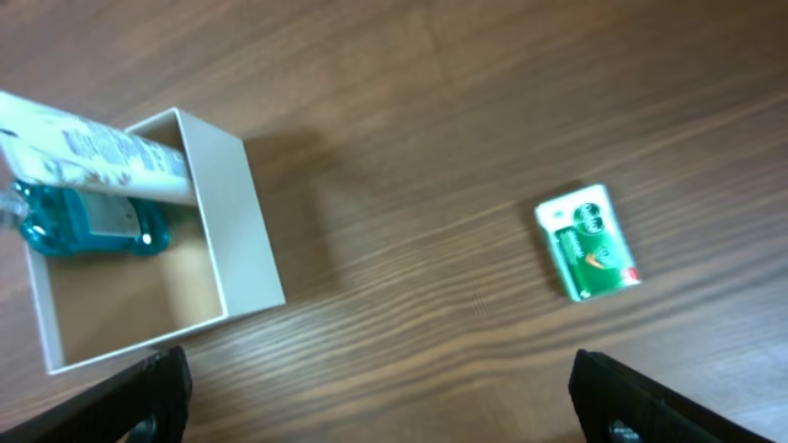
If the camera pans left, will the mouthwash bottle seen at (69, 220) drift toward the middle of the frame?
Yes
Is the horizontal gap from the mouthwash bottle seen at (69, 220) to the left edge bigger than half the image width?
No
